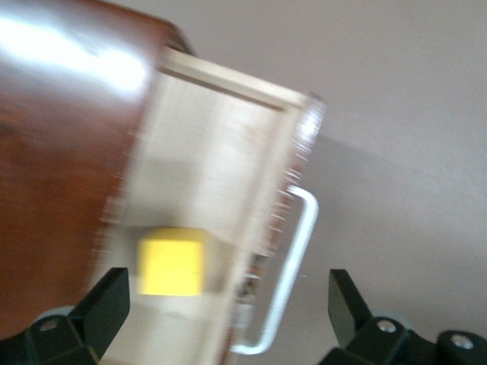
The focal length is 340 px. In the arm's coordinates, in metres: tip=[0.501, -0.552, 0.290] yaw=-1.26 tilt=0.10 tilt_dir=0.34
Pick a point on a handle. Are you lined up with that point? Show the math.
Handle: at (309, 216)
Where the gripper would land: (240, 226)
Error right in the image ≈ 0.089 m
Error up in the image ≈ -0.016 m (measured in the arm's xy plane; from this camera angle, the point appears above the landing spot)
Image right, in the arm's axes = (cos(yaw), sin(yaw)) = (cos(-1.26), sin(-1.26)) = (0.306, -0.952)
Image up, in the arm's axes = (-sin(yaw), cos(yaw)) = (0.952, 0.306)
Move = error right × image right + error up × image up = 0.089 × (0.306, -0.952) + (-0.016) × (0.952, 0.306) = (0.012, -0.090) m
Target = tip + move = (0.501, -0.552) + (0.012, -0.090) = (0.513, -0.642) m
Distance to move = √(0.012² + (-0.090)²) = 0.091 m
Lined up (within 0.02 m)? 0.091 ≥ 0.02, so no
